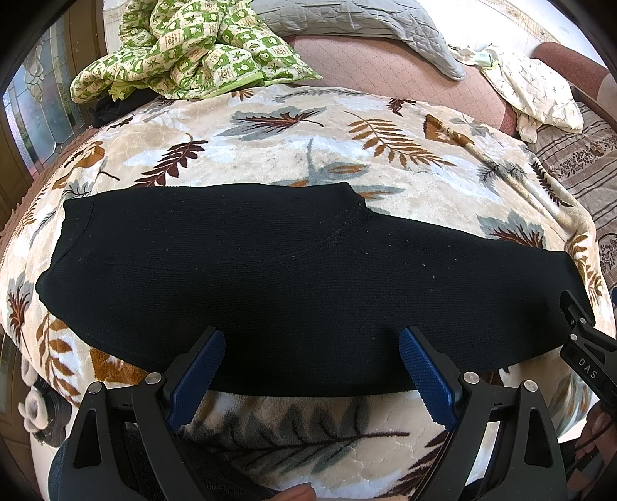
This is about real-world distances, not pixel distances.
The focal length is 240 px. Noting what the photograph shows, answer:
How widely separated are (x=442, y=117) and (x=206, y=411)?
0.61 meters

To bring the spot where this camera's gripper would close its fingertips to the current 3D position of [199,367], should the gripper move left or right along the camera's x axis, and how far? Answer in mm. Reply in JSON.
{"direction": "left", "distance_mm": 46}

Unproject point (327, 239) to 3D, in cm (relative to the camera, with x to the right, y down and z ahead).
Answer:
(1.1, -1.6, 15.3)

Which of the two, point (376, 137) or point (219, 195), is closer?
point (219, 195)

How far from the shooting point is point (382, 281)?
143mm

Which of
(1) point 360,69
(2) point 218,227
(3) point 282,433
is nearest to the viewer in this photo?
(3) point 282,433

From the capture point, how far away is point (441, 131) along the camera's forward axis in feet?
1.12

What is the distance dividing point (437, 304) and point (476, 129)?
1.665ft

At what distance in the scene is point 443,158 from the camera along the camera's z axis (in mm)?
284

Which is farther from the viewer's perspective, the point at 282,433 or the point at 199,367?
the point at 282,433

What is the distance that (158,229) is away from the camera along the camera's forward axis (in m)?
0.15

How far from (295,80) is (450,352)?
1.824 feet

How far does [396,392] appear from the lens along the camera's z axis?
0.12 m

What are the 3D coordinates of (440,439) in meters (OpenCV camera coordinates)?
(0.085, 0.115, 0.107)

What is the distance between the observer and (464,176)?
267mm

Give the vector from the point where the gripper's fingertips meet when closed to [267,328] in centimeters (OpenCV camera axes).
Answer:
(-2.4, 0.1, -0.5)

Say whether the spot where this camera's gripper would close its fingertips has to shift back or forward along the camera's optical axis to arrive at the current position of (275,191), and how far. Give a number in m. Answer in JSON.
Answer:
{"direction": "forward", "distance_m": 0.045}

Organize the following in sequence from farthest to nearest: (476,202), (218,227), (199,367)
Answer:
1. (476,202)
2. (218,227)
3. (199,367)

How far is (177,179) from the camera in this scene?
222 mm

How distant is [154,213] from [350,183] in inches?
7.13

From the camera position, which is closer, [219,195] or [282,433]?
[282,433]

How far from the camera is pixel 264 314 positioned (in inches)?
5.08

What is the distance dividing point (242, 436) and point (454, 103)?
745 mm

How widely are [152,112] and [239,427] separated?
0.59m

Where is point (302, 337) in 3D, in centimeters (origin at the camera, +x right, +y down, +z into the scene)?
(-0.5, 4.0, 12.6)

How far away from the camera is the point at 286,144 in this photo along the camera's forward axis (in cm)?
25.6

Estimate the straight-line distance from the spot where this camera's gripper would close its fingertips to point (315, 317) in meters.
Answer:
0.006
